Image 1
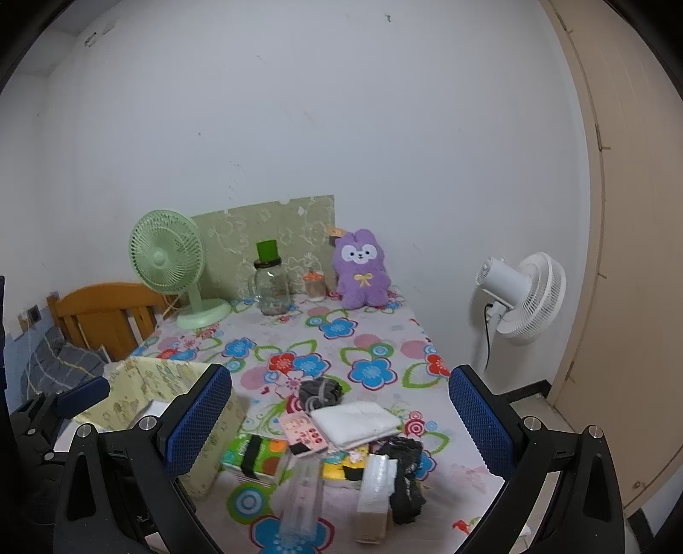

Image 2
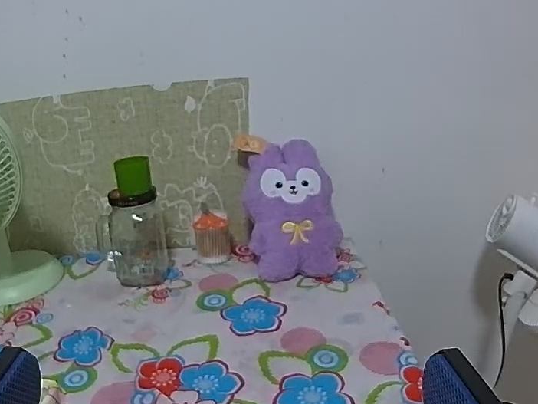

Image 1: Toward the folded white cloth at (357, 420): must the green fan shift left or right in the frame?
right

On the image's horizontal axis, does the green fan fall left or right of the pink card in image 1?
left

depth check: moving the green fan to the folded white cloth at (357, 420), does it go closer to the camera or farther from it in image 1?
closer

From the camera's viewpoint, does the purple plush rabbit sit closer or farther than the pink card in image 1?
farther

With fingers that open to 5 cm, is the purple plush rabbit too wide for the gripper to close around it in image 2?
yes

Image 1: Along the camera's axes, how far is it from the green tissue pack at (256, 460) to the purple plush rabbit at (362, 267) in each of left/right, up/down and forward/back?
15.2 cm right, 25.2 cm up and 41.2 cm forward

